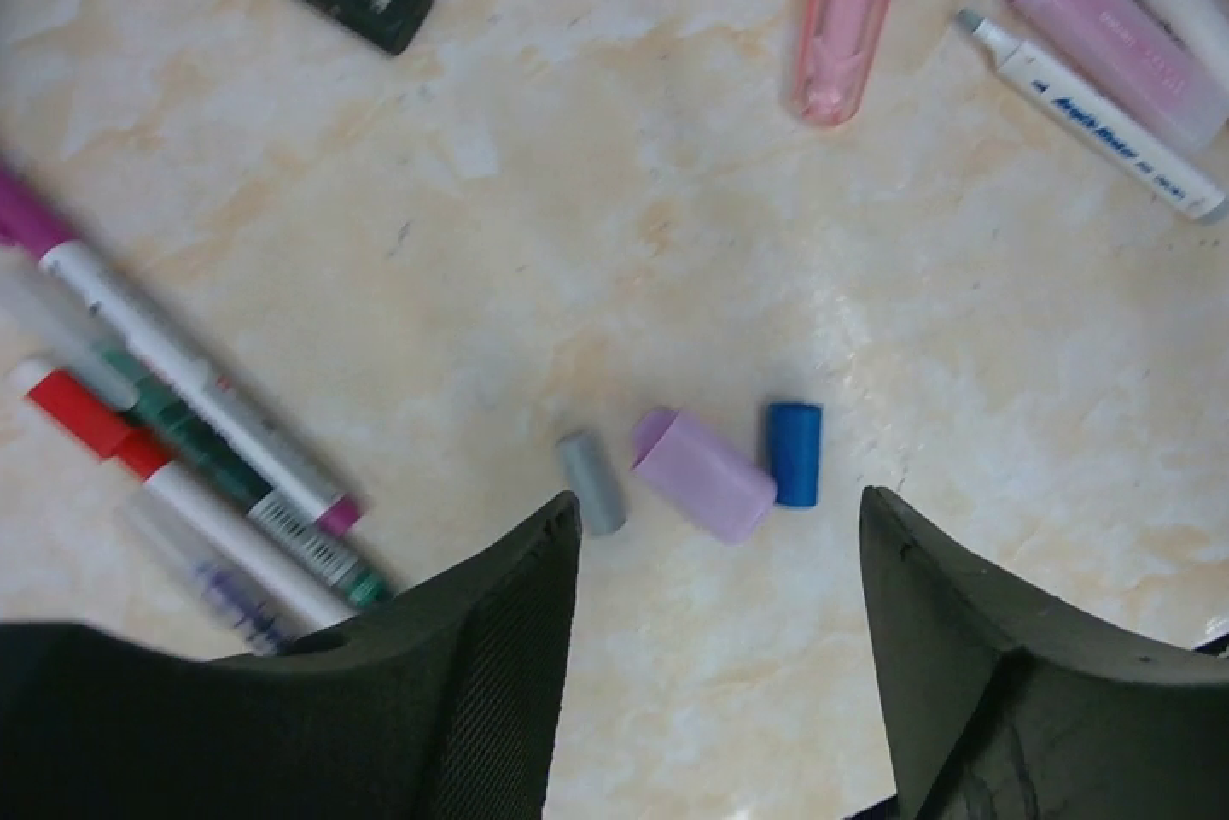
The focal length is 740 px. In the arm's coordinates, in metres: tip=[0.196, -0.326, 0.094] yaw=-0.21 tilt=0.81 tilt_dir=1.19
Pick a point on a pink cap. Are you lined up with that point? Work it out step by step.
Pink cap: at (690, 465)
Going straight down, the gripper lands at: (684, 461)
Gap right in the image ≈ 0.001 m
Gap up in the image ≈ -0.002 m
Image right, in the arm's axes = (cos(yaw), sin(yaw)) = (cos(-0.21), sin(-0.21)) = (0.978, -0.208)
Image up, in the arm's axes = (-sin(yaw), cos(yaw)) = (0.208, 0.978)
Move = gap right × image right + gap up × image up = 0.001 × (0.978, -0.208) + (-0.002) × (0.208, 0.978) = (0.001, -0.002) m
Goal = tip + move = (0.196, -0.326) + (0.001, -0.002) = (0.197, -0.328) m
Length of the move = √(0.001² + (-0.002)²) = 0.002 m
Lined up (within 0.02 m)? 0.002 < 0.02, so yes
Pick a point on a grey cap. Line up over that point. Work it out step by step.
Grey cap: at (589, 474)
Going straight down, the gripper lands at: (684, 461)
Gap right in the image ≈ -0.027 m
Gap up in the image ≈ -0.005 m
Image right, in the arm's axes = (cos(yaw), sin(yaw)) = (cos(-0.21), sin(-0.21)) = (0.978, -0.208)
Image up, in the arm's axes = (-sin(yaw), cos(yaw)) = (0.208, 0.978)
Move = gap right × image right + gap up × image up = -0.027 × (0.978, -0.208) + (-0.005) × (0.208, 0.978) = (-0.027, 0.001) m
Goal = tip + move = (0.196, -0.326) + (-0.027, 0.001) = (0.169, -0.325) m
Length of the move = √((-0.027)² + 0.001²) = 0.027 m
Already lined up (within 0.02 m)? 0.027 ≥ 0.02, so no
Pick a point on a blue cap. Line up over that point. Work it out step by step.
Blue cap: at (796, 419)
Going straight down, the gripper lands at: (684, 461)
Gap right in the image ≈ 0.034 m
Gap up in the image ≈ 0.011 m
Image right, in the arm's axes = (cos(yaw), sin(yaw)) = (cos(-0.21), sin(-0.21)) = (0.978, -0.208)
Image up, in the arm's axes = (-sin(yaw), cos(yaw)) = (0.208, 0.978)
Move = gap right × image right + gap up × image up = 0.034 × (0.978, -0.208) + 0.011 × (0.208, 0.978) = (0.036, 0.004) m
Goal = tip + move = (0.196, -0.326) + (0.036, 0.004) = (0.232, -0.322) m
Length of the move = √(0.036² + 0.004²) = 0.036 m
Already lined up (within 0.02 m)? 0.036 ≥ 0.02, so no
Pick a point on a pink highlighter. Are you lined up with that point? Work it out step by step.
Pink highlighter: at (850, 43)
Going straight down, the gripper lands at: (684, 461)
Gap right in the image ≈ 0.048 m
Gap up in the image ≈ 0.121 m
Image right, in the arm's axes = (cos(yaw), sin(yaw)) = (cos(-0.21), sin(-0.21)) = (0.978, -0.208)
Image up, in the arm's axes = (-sin(yaw), cos(yaw)) = (0.208, 0.978)
Move = gap right × image right + gap up × image up = 0.048 × (0.978, -0.208) + 0.121 × (0.208, 0.978) = (0.072, 0.108) m
Goal = tip + move = (0.196, -0.326) + (0.072, 0.108) = (0.268, -0.218) m
Length of the move = √(0.072² + 0.108²) = 0.130 m
Lined up (within 0.02 m)? 0.130 ≥ 0.02, so no
